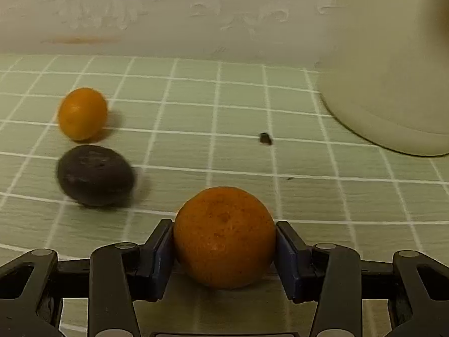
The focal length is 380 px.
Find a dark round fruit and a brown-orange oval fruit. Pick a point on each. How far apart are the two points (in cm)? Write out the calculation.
Dark round fruit: pixel (92, 174), depth ≈ 18.0 cm
Brown-orange oval fruit: pixel (223, 233), depth ≈ 12.2 cm
Offset in the image plane ≈ 6.7 cm
Depth offset = 18.0 − 12.2 = 5.8 cm
Total distance = √(offset in the image plane² + depth offset²) = √(6.7² + 5.8²) = 8.9 cm
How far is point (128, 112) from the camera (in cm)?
26.1
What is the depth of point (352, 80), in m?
0.244
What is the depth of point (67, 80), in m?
0.293
